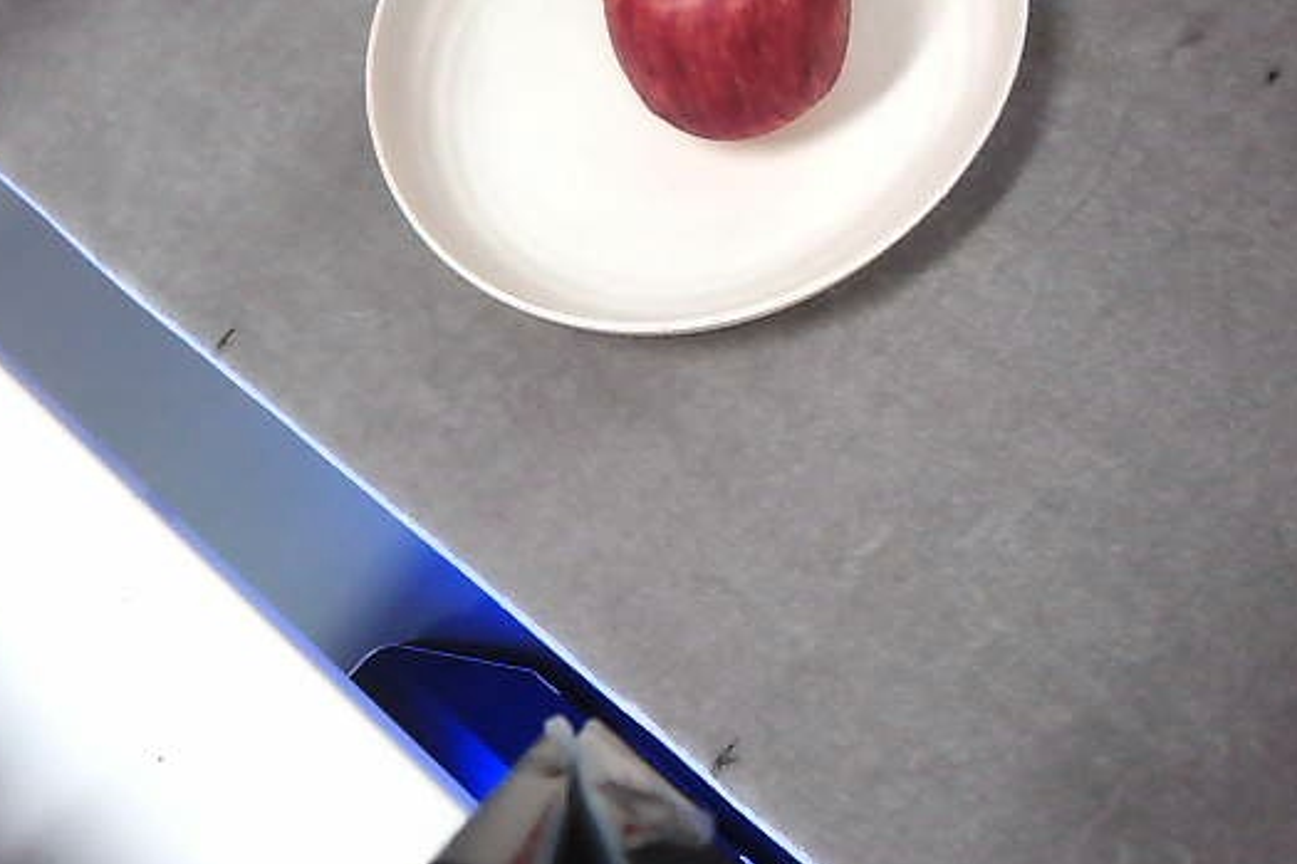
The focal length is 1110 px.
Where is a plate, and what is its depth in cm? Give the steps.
Location: (533, 169)
Edge pixels: (374, 143), (983, 143)
Apparent span = 983 − 374 = 609 px
Actual span ≈ 18.6 cm
Distance = focal length × actual span / apparent span = 1110 × 18.6 / 609 = 33.9 cm
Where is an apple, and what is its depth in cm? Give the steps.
Location: (731, 40)
Edge pixels: (615, 47), (845, 47)
Apparent span = 845 − 615 = 230 px
Actual span ≈ 6.5 cm
Distance = focal length × actual span / apparent span = 1110 × 6.5 / 230 = 31.4 cm
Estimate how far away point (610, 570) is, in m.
0.33
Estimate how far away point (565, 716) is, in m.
0.88
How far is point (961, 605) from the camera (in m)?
0.30
